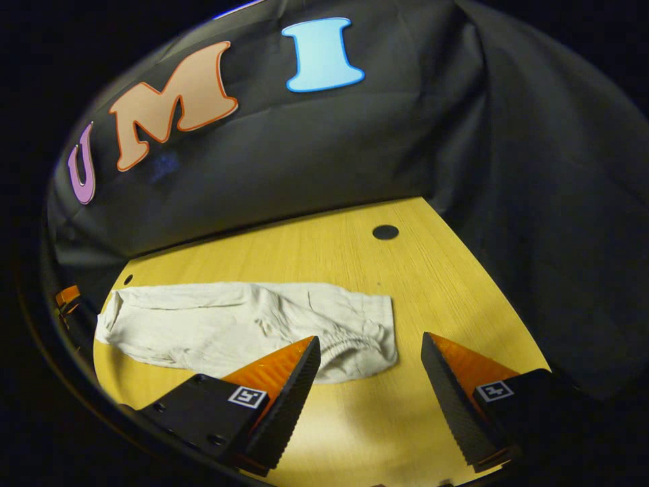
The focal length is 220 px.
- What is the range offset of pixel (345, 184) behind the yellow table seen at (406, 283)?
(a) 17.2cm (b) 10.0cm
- (a) 17.2cm
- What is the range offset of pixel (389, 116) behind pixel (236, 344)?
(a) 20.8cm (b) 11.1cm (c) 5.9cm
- (b) 11.1cm
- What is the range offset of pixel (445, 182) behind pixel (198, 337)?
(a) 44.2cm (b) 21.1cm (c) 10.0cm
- (b) 21.1cm
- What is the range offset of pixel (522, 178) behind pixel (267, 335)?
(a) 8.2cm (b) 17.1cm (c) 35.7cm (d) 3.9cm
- (a) 8.2cm
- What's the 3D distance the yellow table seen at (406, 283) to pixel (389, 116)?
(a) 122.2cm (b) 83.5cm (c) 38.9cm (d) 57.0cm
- (c) 38.9cm
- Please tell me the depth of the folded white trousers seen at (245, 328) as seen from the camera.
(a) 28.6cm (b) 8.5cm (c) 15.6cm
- (a) 28.6cm
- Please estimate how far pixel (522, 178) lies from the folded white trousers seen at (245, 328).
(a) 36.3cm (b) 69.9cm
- (b) 69.9cm
